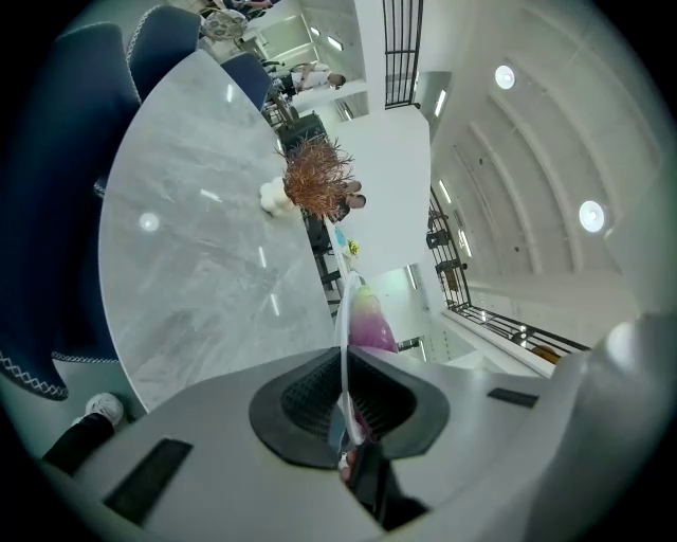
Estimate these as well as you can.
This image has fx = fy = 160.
Question: The table at (201, 266) to the dried-twig arrangement at (314, 181), how far? [feet] A rough figure will do. Say it as you would aloud.
Answer: one foot

Question: the depth at the point at (489, 272)? [feet] A rough figure will do. Say it as you would aloud.
Answer: seventeen feet

Question: When you look at this picture and think about how far things are from the camera, which would you say is nearer, the point at (445, 145) or the dried-twig arrangement at (314, 181)?
Answer: the dried-twig arrangement at (314, 181)

Question: I need to know which of the point at (383, 256) and the table at (201, 266) is farther from the camera.
Answer: the point at (383, 256)

